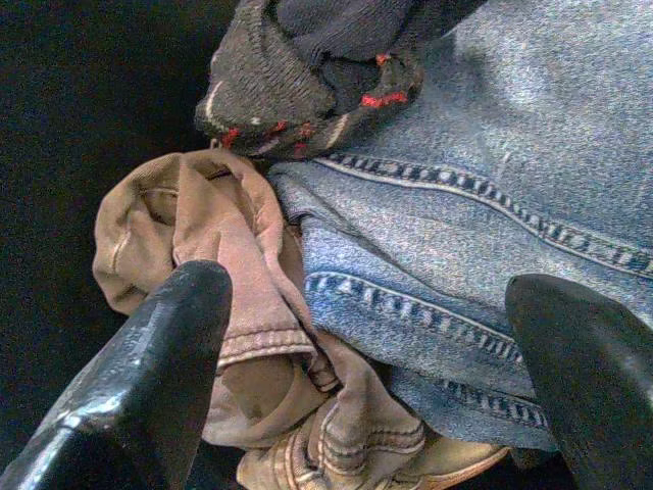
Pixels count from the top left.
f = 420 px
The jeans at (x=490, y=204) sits 6.4 in from the camera.
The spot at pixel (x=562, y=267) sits 6.3 in from the camera.
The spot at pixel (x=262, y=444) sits 6.1 in from the camera.
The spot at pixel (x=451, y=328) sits 5.7 in from the camera.
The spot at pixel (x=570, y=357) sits 3.0 in from the camera.
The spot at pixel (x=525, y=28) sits 6.5 in from the camera.
